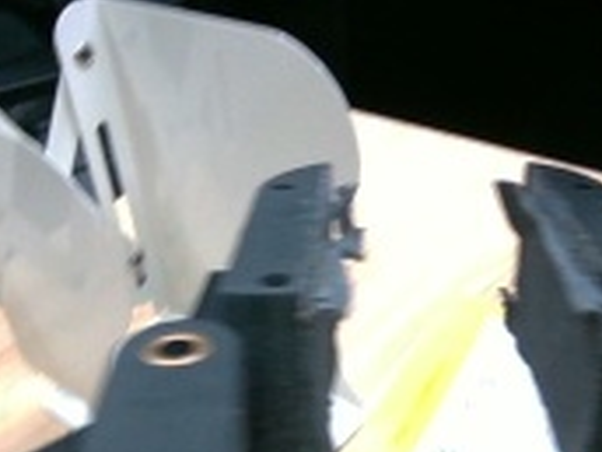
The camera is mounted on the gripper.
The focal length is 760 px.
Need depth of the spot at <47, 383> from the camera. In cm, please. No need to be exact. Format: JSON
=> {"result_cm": 38}
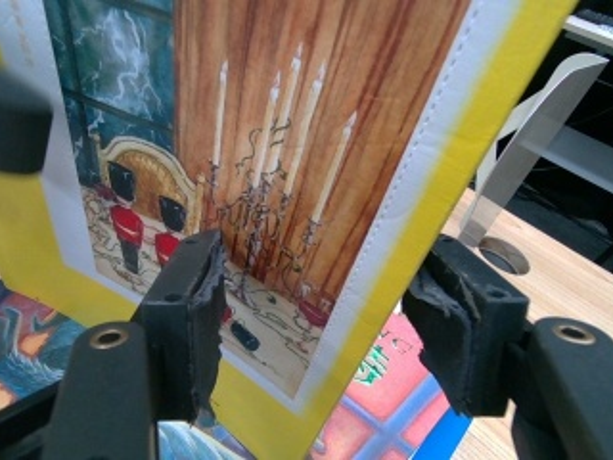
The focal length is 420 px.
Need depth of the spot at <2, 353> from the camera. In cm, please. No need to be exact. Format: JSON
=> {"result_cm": 15}
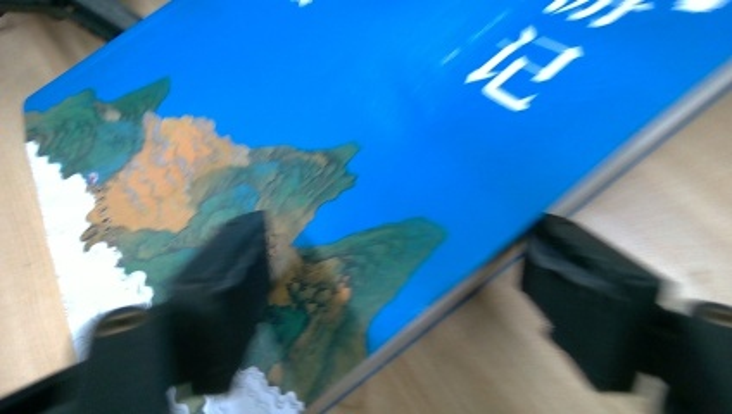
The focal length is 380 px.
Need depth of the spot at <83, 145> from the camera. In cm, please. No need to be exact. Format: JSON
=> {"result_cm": 14}
